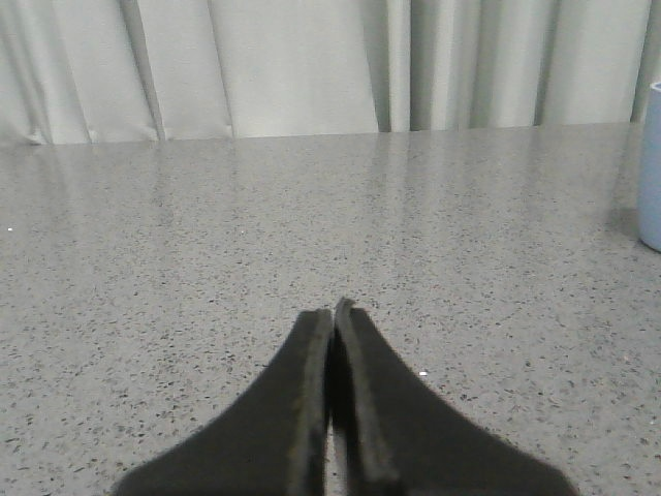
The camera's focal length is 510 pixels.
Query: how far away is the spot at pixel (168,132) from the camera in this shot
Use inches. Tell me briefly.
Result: Approximately 25.8 inches.
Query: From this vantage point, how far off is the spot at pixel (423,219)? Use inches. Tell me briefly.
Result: 15.8 inches, roughly.
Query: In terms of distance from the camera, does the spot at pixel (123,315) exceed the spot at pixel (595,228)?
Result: no
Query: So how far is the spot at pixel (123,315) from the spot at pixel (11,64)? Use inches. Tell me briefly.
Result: Looks like 19.5 inches.
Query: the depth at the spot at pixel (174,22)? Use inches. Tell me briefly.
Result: Maybe 23.6 inches.
